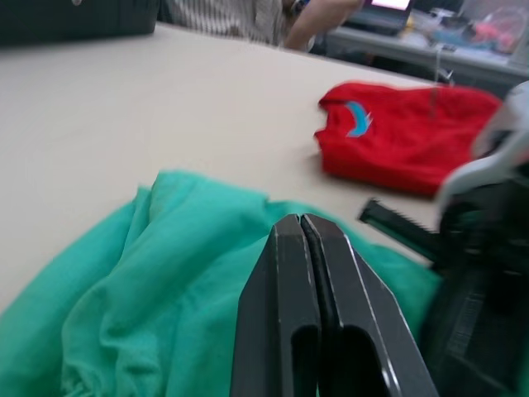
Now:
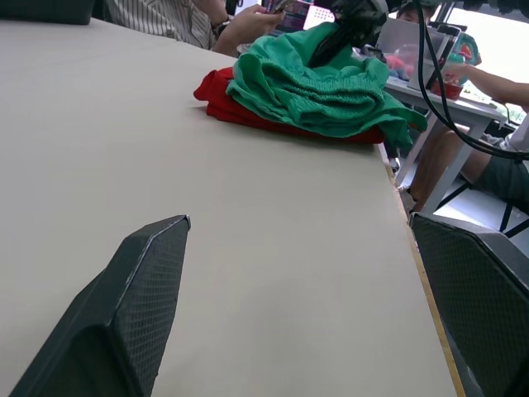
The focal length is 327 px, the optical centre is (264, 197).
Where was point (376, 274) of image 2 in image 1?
out of view
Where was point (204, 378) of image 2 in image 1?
out of view
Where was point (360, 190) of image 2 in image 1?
out of view
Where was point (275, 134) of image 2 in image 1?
[407, 187]
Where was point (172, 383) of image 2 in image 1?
out of view
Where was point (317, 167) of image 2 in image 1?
hidden
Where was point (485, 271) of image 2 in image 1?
on the gripper
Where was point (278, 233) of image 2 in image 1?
out of view
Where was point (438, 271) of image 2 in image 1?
on the gripper
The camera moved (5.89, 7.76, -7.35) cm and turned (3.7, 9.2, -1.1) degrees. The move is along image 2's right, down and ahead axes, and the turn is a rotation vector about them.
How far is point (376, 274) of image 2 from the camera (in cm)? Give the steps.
In image 1: out of view, so can't triangulate
Estimated depth ~ 19.1 cm
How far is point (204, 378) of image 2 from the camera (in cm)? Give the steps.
In image 1: out of view, so can't triangulate
Estimated depth ~ 10.6 cm
